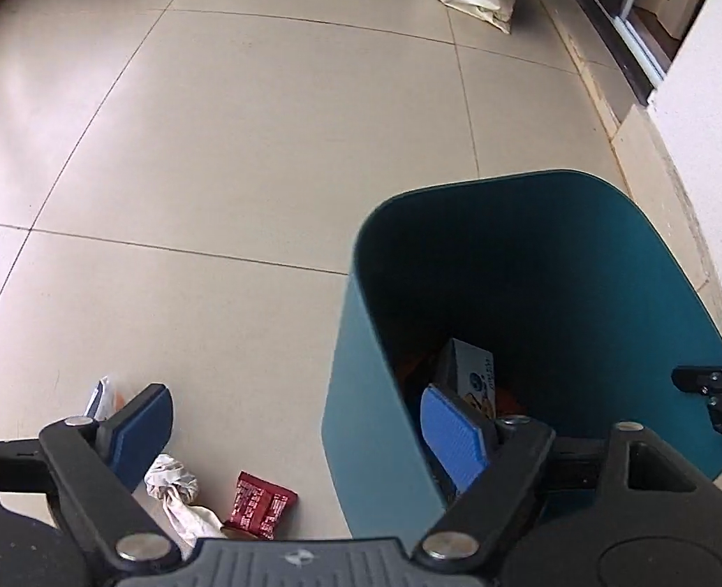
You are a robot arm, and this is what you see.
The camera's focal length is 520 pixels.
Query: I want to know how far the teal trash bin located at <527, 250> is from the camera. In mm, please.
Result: I'd say 350 millimetres.
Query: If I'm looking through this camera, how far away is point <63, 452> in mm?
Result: Somewhere near 79 millimetres.
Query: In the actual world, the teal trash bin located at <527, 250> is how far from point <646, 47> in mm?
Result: It comes to 879 millimetres.
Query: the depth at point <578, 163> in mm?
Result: 741 millimetres, roughly.
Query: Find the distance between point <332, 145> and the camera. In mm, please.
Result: Maybe 670 millimetres.
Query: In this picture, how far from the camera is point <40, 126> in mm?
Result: Point <40, 126> sits about 610 millimetres away.
